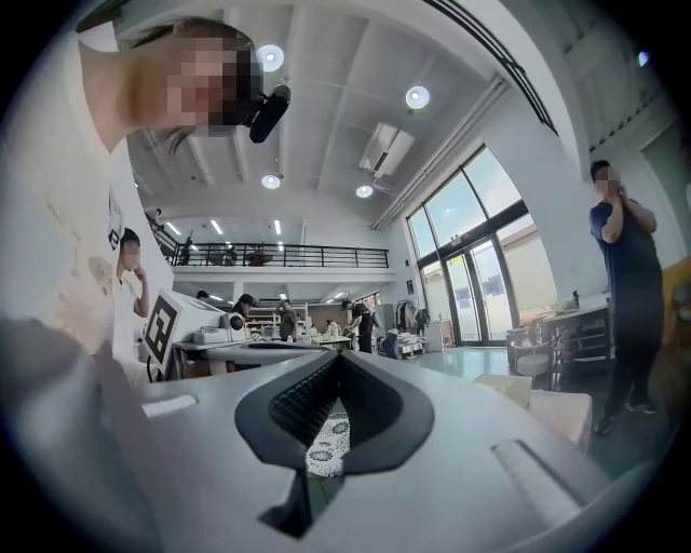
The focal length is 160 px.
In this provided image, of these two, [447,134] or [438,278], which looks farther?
[438,278]

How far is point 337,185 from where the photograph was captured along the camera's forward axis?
218.61 inches

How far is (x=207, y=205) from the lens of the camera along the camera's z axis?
4.706 m

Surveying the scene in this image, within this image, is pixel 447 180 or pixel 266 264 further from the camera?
pixel 266 264

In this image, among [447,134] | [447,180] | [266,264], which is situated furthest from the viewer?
[266,264]

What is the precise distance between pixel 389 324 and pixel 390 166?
16.701 ft

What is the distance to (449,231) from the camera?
153.79 inches

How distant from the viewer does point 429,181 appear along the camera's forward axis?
157.75 inches

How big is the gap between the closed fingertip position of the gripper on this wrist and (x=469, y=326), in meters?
4.567

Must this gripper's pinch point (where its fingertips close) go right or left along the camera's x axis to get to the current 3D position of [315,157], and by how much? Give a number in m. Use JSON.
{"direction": "left", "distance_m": 0.876}

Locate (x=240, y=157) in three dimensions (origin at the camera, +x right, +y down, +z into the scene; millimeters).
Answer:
(-3205, -3558, 3939)

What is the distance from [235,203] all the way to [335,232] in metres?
3.809

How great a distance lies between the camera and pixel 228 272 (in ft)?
14.488

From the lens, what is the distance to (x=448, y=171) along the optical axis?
346.8cm

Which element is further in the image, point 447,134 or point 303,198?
point 303,198

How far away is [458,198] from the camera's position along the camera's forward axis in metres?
3.555

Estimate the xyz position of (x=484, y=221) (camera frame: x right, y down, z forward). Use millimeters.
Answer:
(3162, -1125, 2925)

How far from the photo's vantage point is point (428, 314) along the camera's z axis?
4276 millimetres

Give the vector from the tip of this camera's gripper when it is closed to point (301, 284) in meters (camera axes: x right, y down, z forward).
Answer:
(-1.395, 0.371, 5.239)

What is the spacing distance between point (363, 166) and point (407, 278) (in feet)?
12.077

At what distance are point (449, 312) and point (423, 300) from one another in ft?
2.985

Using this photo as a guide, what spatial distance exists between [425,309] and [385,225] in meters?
3.569

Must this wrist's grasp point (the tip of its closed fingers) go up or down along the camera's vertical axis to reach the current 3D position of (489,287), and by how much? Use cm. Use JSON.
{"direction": "down", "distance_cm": 30.1}

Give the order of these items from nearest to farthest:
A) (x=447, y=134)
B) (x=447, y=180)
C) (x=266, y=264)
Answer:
(x=447, y=134), (x=447, y=180), (x=266, y=264)

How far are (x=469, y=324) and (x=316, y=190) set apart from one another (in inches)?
255.17

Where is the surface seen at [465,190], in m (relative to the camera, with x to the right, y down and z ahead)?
(3.085, -2.055, 3.310)

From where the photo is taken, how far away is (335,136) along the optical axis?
388.3 centimetres
